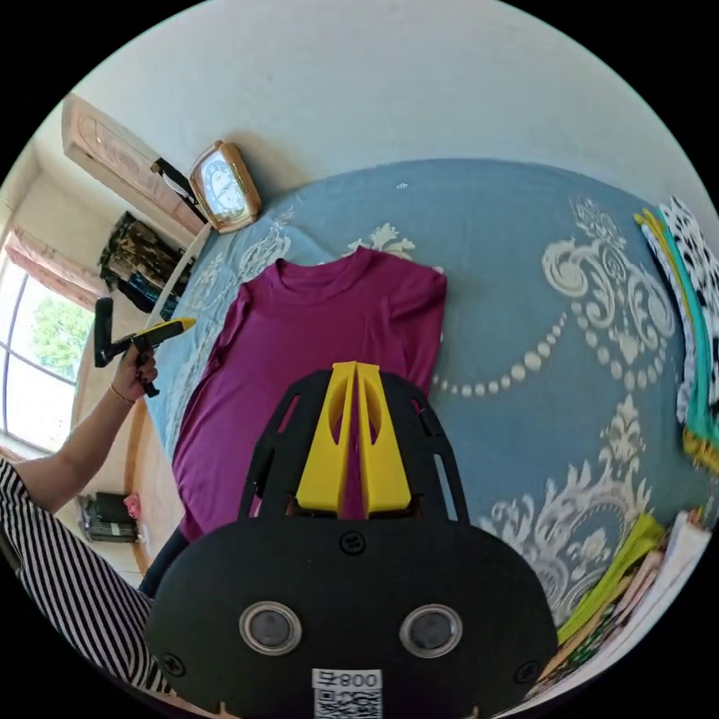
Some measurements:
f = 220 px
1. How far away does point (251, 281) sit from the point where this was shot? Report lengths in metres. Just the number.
0.56
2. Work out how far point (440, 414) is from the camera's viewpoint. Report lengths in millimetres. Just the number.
250
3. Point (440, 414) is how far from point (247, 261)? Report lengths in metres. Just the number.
0.73
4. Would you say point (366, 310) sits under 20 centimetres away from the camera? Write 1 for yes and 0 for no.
0
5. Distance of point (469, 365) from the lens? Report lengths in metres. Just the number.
0.26
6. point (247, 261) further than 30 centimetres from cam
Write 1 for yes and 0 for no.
1
